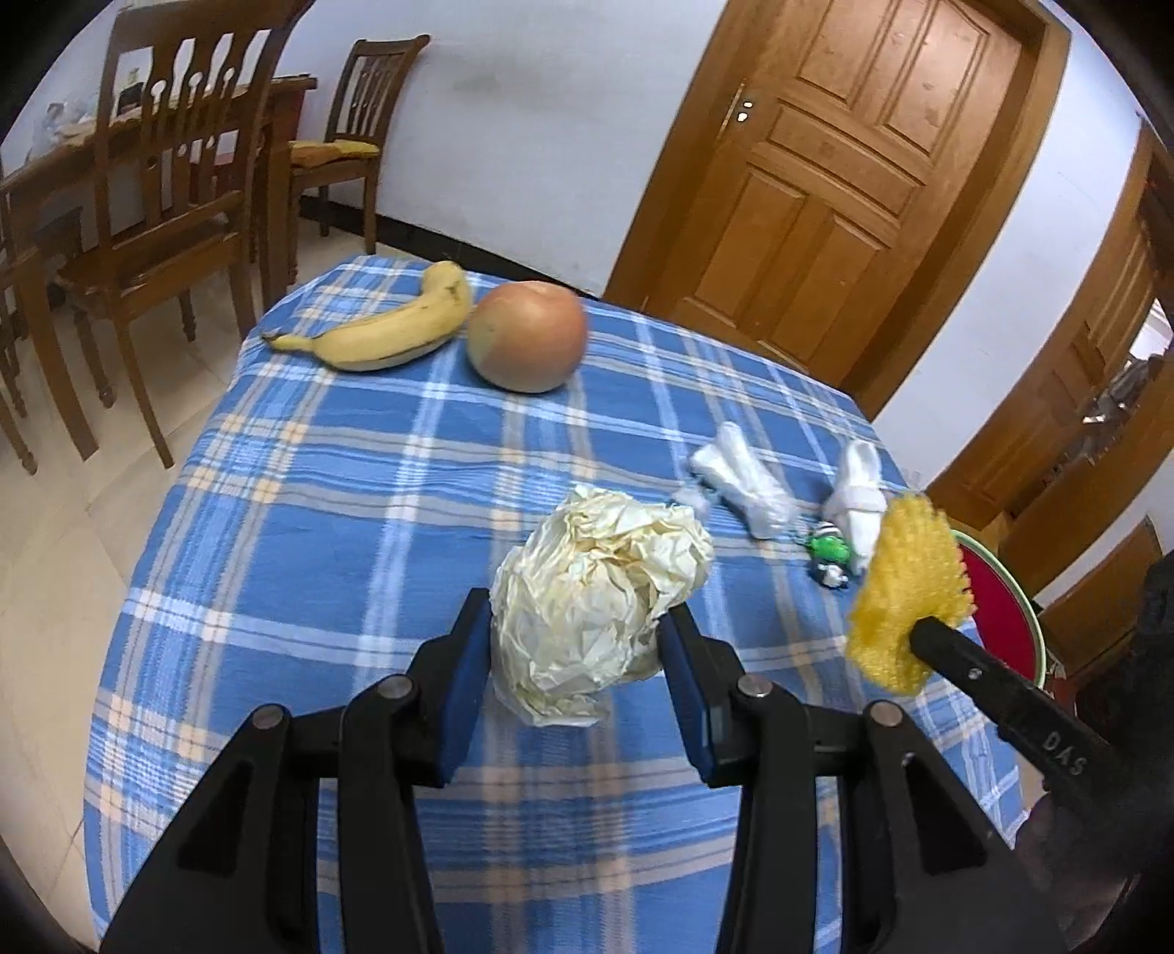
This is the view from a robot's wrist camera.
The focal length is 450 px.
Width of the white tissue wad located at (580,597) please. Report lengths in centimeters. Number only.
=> 4.1
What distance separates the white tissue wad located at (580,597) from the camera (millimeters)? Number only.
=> 95
